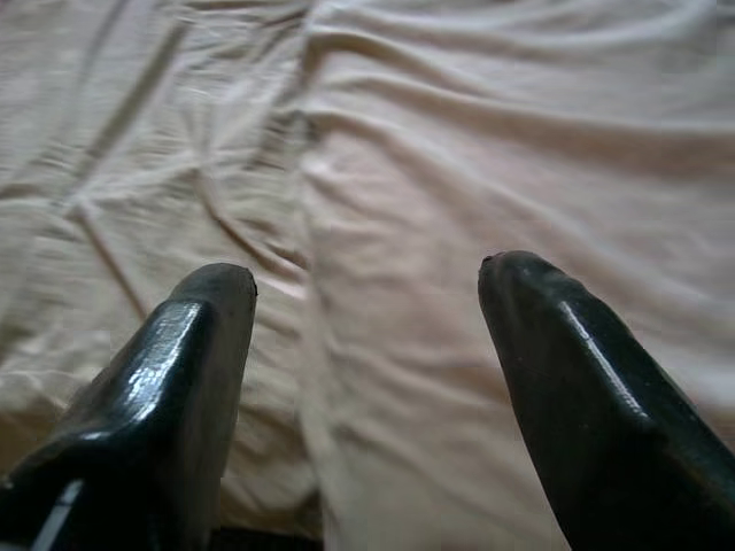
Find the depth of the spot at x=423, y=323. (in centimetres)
The spot at x=423, y=323 sits about 25.3 centimetres away.

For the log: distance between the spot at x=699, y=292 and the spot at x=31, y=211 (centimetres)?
I'd say 65.2 centimetres.

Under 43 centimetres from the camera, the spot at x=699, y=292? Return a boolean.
True

